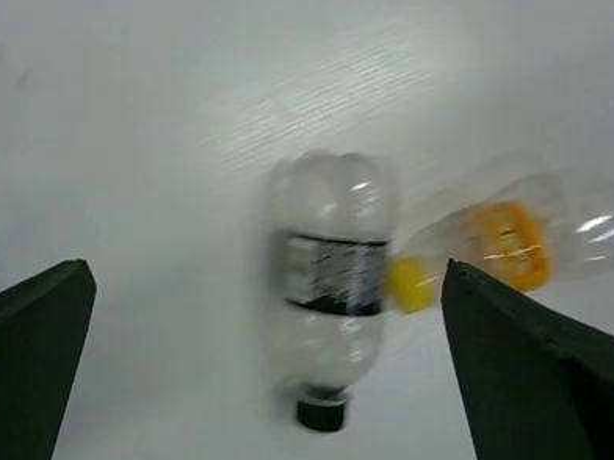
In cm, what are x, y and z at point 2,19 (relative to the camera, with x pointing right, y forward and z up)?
(-16.5, 32.0, 11.4)

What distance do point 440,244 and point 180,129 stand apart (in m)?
0.17

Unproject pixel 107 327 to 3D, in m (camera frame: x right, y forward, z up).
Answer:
(-0.113, 0.347, -0.055)

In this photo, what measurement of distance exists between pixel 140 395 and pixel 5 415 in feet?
0.85

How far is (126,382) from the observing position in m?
0.35

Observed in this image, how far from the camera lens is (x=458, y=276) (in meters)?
0.14

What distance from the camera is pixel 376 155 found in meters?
0.38

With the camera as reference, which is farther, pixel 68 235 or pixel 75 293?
pixel 68 235

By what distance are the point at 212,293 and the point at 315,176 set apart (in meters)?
0.09

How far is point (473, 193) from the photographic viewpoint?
1.309ft

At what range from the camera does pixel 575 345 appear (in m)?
0.09

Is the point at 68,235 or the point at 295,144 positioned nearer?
the point at 68,235

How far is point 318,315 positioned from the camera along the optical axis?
1.070ft

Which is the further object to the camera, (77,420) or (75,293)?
(77,420)

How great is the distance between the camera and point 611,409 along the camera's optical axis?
7.5cm

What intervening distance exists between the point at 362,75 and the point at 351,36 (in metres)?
0.03

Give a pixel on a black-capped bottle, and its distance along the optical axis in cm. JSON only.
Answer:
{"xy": [326, 282], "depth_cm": 32.4}

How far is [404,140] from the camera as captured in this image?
1.260 feet

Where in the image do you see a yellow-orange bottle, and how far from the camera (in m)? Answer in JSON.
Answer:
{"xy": [519, 235], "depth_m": 0.354}
